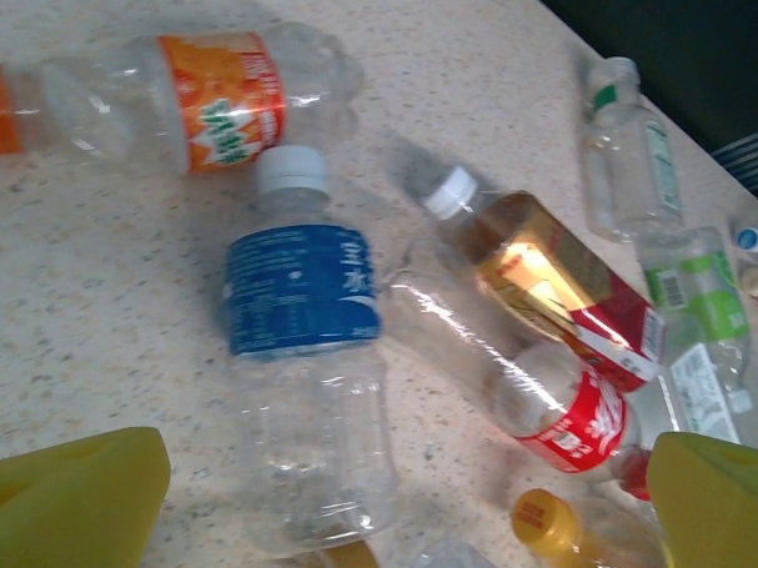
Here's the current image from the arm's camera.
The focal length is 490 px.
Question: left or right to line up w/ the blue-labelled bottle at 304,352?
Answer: Left

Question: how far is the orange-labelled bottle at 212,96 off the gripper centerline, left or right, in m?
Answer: 0.076 m to the left

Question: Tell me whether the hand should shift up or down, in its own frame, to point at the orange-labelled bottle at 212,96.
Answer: Up

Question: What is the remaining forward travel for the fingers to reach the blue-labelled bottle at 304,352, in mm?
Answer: 83 mm

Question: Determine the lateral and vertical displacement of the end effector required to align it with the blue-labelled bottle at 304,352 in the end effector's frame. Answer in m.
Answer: 0.039 m to the left, 0.037 m down

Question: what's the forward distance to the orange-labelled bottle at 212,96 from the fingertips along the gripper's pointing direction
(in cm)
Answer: 12.9 cm

